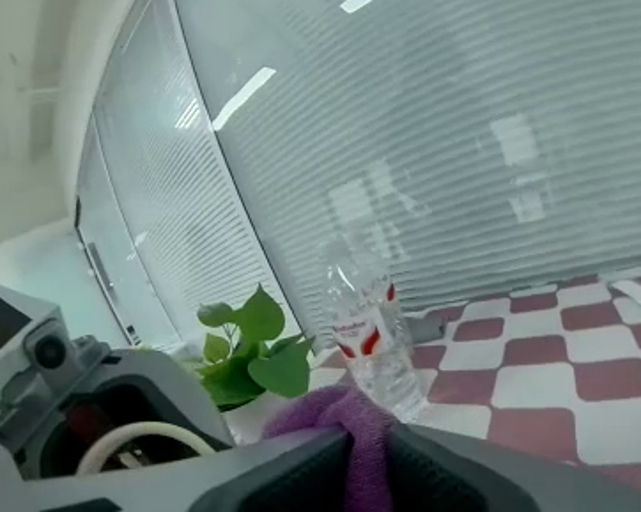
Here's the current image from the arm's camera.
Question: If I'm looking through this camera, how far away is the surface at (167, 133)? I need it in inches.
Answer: 38.8 inches

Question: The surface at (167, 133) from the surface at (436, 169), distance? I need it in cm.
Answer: 101.2 centimeters

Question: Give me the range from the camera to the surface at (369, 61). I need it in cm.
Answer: 50.3 centimeters

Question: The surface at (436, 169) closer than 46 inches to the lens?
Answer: Yes

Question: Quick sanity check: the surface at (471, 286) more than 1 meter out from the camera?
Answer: No

